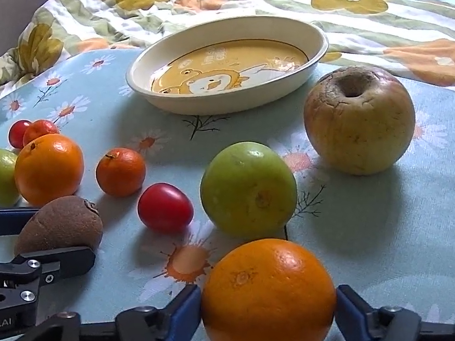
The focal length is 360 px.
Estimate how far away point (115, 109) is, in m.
0.333
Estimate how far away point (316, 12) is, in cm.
93.7
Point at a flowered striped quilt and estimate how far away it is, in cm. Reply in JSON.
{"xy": [434, 42], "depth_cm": 74.5}
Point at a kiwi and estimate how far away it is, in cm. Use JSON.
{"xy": [69, 221], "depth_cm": 18.6}
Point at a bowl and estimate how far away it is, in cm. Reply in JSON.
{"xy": [222, 66], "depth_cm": 34.7}
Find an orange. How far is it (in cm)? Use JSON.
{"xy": [267, 307], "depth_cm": 11.5}
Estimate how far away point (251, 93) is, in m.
0.260
